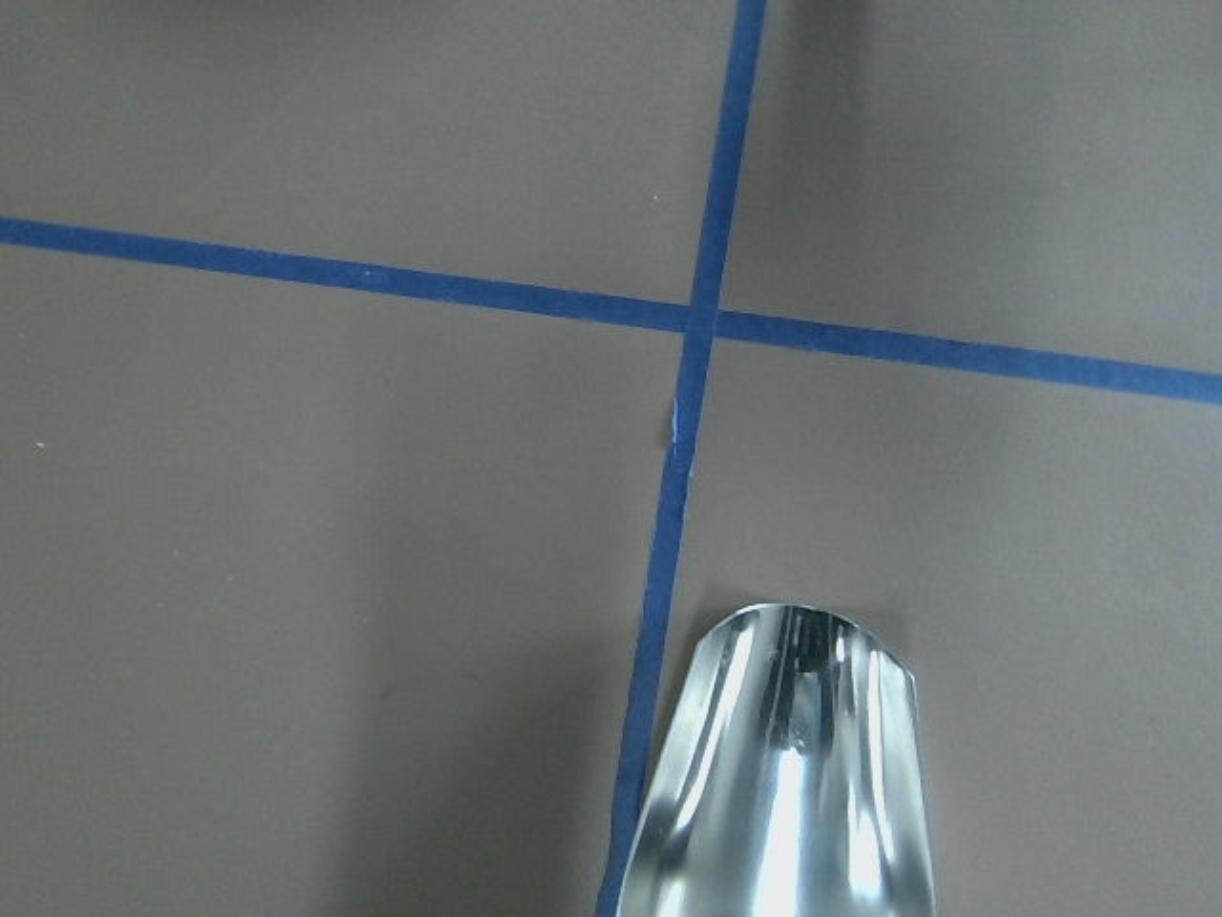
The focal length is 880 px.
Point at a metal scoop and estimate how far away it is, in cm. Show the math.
Location: (783, 803)
Edges: (659, 760), (917, 760)
Span in pixels = 917 − 659 = 258 px
Real span ≈ 8.5 cm
Depth = focal length × real span / span in pixels = 880 × 8.5 / 258 = 29.0 cm
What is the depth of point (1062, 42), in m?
0.300
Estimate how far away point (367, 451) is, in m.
0.324
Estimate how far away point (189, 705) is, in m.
0.331
